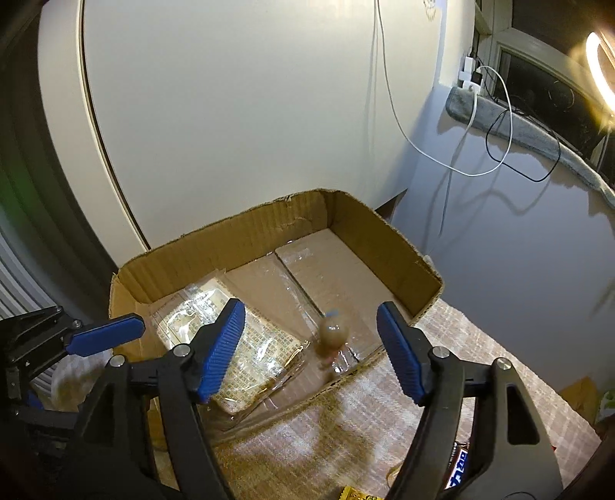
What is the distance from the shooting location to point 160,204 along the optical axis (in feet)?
0.65

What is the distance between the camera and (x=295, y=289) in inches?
9.25

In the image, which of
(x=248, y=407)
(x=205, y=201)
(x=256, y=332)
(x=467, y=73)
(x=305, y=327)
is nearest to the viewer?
(x=248, y=407)

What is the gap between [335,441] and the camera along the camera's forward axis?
13.6 centimetres

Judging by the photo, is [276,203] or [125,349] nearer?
[125,349]

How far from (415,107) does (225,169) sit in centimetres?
42.4

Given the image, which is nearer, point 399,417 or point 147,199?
point 399,417

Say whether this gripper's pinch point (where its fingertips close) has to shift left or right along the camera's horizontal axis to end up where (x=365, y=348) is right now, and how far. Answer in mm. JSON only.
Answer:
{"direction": "right", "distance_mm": 49}

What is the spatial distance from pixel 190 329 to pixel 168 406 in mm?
127

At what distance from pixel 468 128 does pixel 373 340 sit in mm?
514

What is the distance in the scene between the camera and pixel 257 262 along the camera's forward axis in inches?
10.19

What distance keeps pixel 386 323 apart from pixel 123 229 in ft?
0.75

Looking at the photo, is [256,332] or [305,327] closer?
[256,332]

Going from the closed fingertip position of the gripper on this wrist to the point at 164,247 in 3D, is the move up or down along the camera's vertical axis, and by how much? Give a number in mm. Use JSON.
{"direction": "up", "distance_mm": 32}

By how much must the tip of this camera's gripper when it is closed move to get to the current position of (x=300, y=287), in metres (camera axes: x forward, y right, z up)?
(0.108, -0.010, -0.008)

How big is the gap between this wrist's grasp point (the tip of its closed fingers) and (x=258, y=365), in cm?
6.4

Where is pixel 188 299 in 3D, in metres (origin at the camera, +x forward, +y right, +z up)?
(0.174, -0.099, -0.047)

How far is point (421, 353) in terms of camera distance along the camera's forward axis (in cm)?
7.4

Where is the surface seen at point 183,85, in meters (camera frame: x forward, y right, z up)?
(0.148, -0.107, 0.134)

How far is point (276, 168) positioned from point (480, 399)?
291mm

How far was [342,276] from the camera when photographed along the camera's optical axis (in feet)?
0.81

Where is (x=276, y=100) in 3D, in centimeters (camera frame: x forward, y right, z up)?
(22.3, -3.5, 15.4)

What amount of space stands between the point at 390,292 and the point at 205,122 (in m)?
0.25

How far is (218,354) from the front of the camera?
0.08 m

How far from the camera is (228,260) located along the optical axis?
241 millimetres

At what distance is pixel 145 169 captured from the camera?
0.551 feet

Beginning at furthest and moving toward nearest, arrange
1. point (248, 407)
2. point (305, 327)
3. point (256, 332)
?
point (305, 327)
point (256, 332)
point (248, 407)
